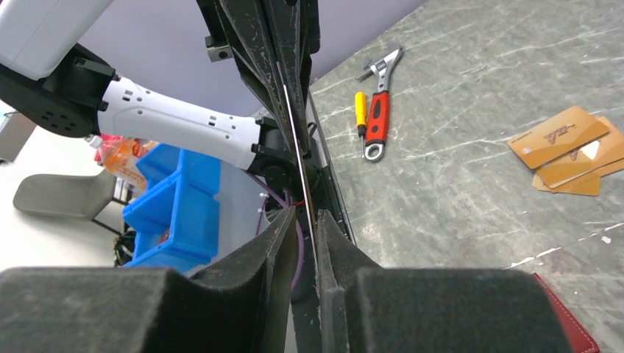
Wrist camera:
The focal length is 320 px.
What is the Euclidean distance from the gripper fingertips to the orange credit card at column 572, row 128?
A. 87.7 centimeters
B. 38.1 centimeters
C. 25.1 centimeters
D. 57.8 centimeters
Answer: B. 38.1 centimeters
